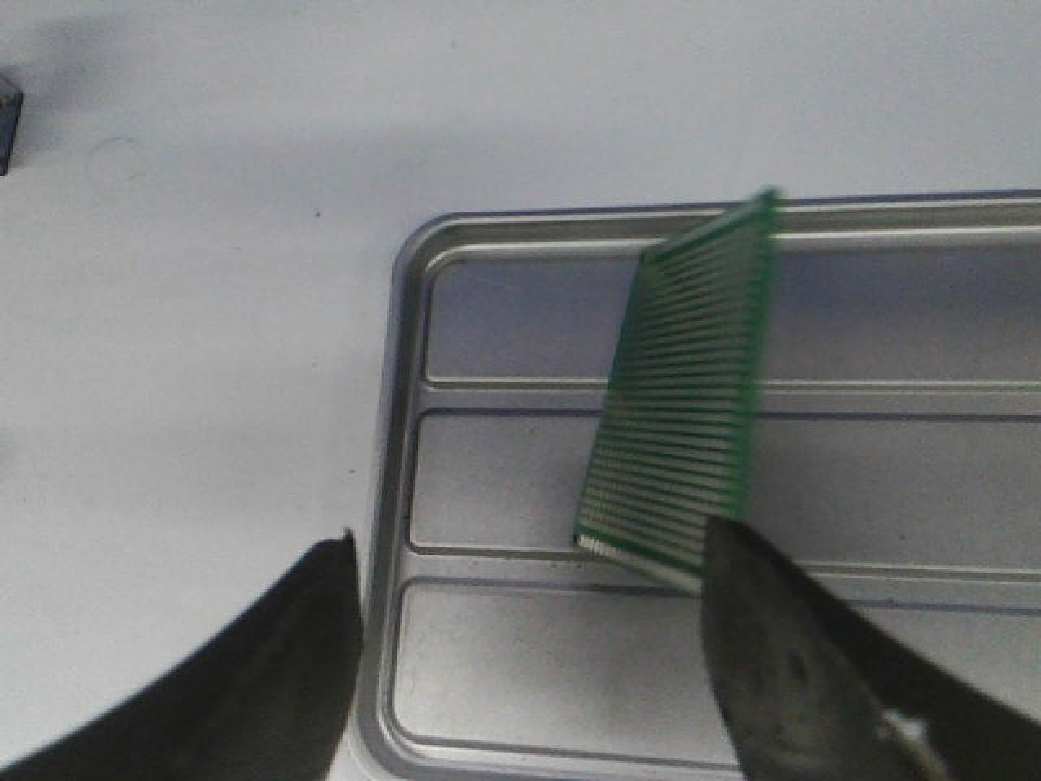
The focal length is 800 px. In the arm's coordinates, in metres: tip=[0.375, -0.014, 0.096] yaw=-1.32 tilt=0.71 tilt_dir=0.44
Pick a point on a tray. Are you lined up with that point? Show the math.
Tray: at (526, 659)
Going straight down, the gripper lands at: (593, 616)
Offset right in the image: about -0.017 m
Offset up in the image: about -0.009 m
Image right, in the arm's axes = (cos(yaw), sin(yaw)) = (cos(-1.32), sin(-1.32)) = (0.248, -0.969)
Image up, in the arm's axes = (-sin(yaw), cos(yaw)) = (0.969, 0.248)
Move = offset right * image right + offset up * image up = -0.017 * (0.248, -0.969) + (-0.009) * (0.969, 0.248) = (-0.013, 0.014) m
Goal = tip + move = (0.375, -0.014) + (-0.013, 0.014) = (0.362, 0.000) m
Length of the move = sqrt((-0.013)^2 + 0.014^2) = 0.019 m
Lined up (within 0.02 m)? 0.019 < 0.02, so yes
